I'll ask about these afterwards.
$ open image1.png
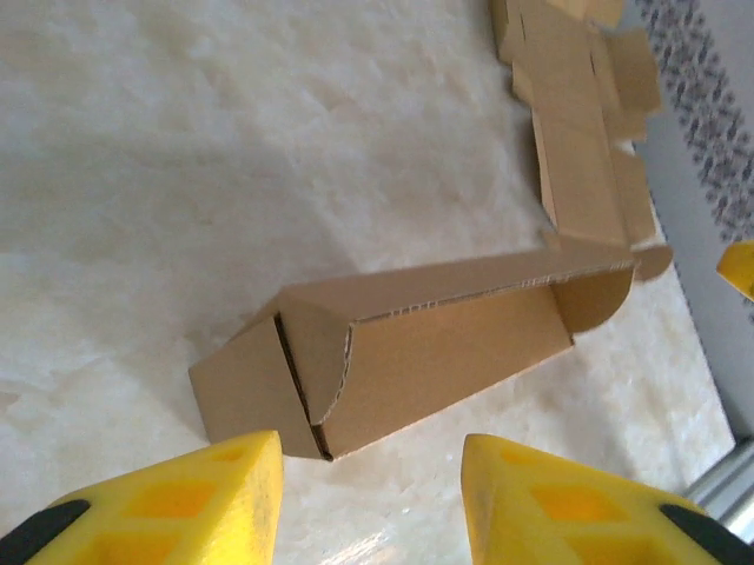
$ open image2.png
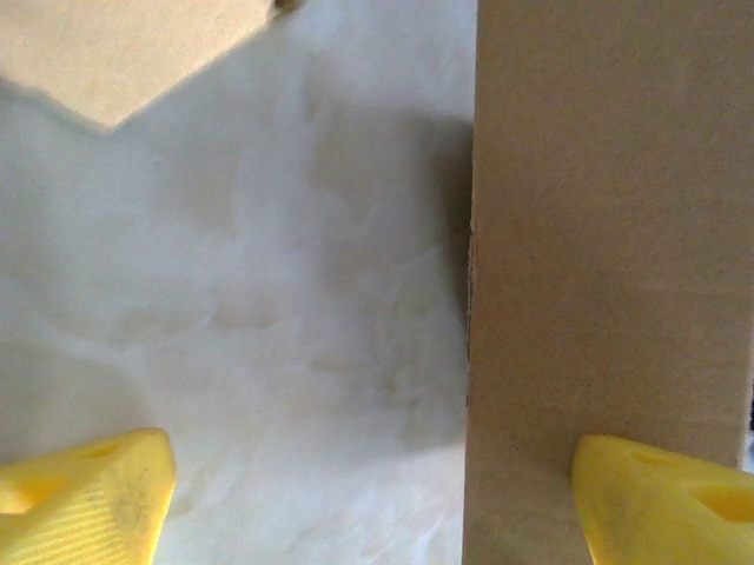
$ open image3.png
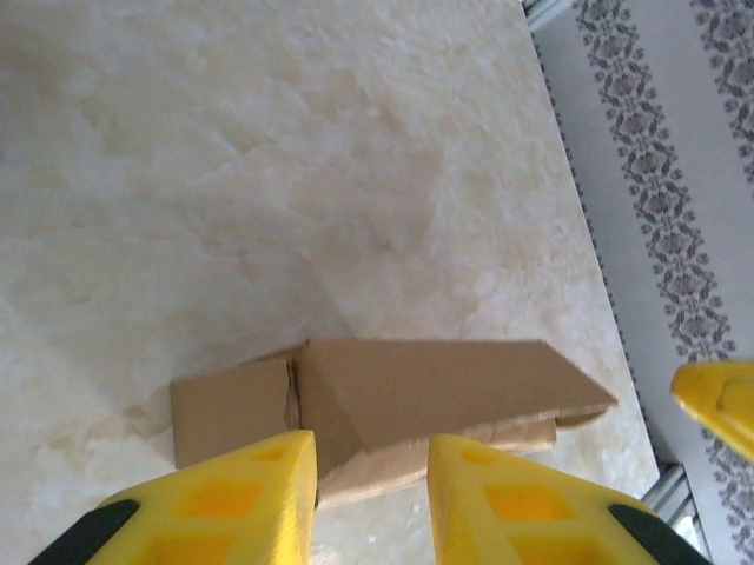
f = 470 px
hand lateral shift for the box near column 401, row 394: 0.010 m right
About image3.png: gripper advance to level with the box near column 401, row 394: 0.058 m
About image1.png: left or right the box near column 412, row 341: right
